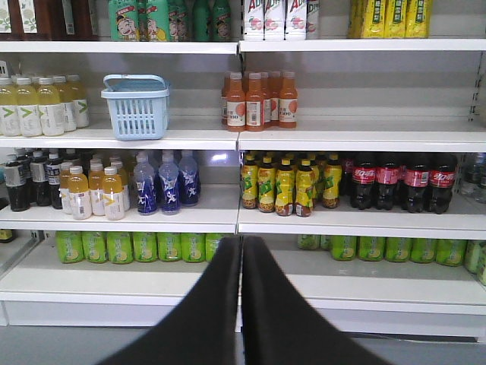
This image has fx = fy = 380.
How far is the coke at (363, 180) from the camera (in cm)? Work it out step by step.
Real span ≈ 7.4 cm
Opposite edges: (353, 179), (374, 181)
Span in the image = √((374 − 353)² + (181 − 179)²) = 21 px
Distance = focal length × real span / span in the image = 380 × 7.4 / 21 = 133.9 cm
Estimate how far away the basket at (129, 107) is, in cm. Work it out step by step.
Real span ≈ 17.9 cm
Opposite edges: (108, 107), (168, 107)
Span in the image = 168 − 108 = 60 px
Distance = focal length × real span / span in the image = 380 × 17.9 / 60 = 113.4 cm
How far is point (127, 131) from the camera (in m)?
1.172
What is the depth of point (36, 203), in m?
1.446
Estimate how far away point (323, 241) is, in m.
1.582
